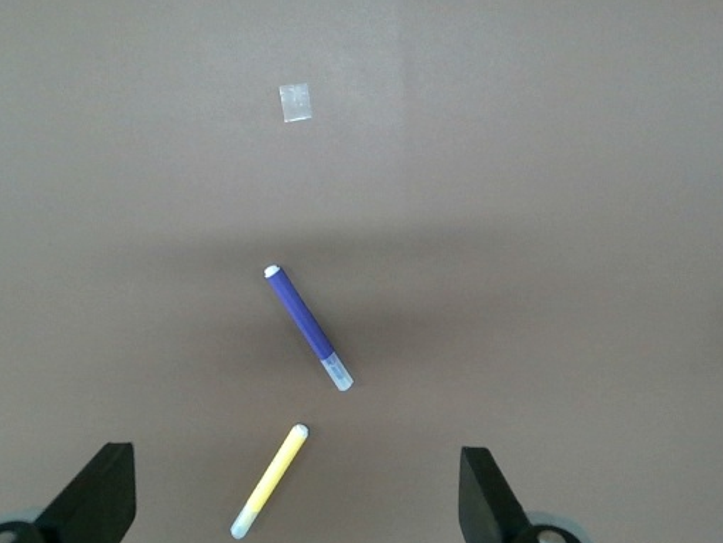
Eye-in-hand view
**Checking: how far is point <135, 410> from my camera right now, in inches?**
20.3in

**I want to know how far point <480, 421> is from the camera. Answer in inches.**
21.0in

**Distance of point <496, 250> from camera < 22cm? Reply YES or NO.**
NO

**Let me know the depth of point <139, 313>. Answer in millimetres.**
493mm

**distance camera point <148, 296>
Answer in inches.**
19.3in

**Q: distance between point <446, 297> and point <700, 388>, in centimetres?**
26.0cm

